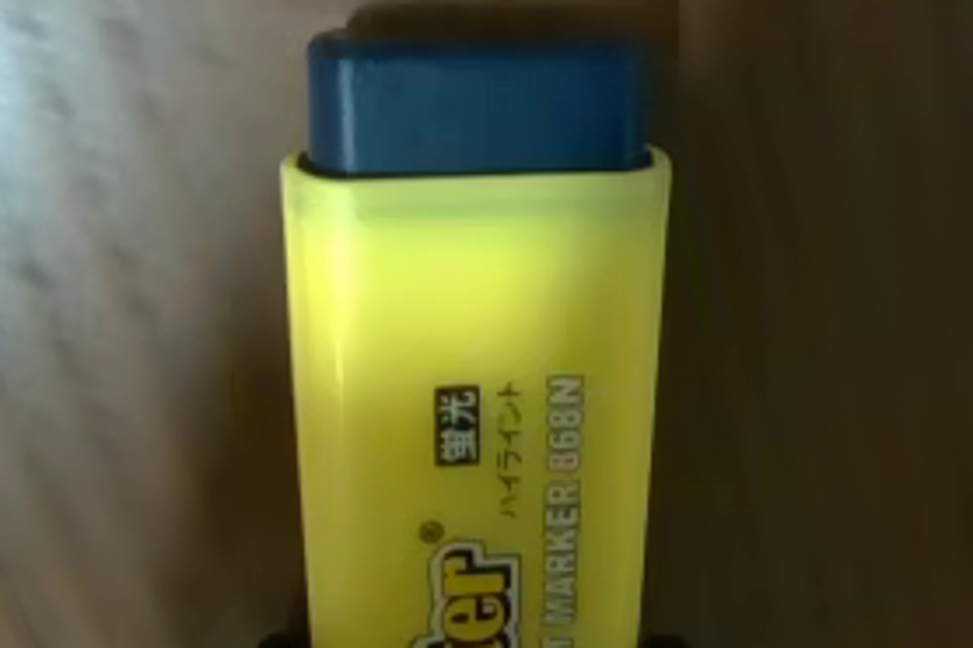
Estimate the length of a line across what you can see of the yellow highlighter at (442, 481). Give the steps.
True span ≈ 2.4 cm
Opposite edges: (302, 481), (645, 481)
Span in pixels = 645 - 302 = 343 px
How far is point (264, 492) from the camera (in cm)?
9.3
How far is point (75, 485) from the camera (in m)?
0.091
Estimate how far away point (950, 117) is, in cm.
8.9
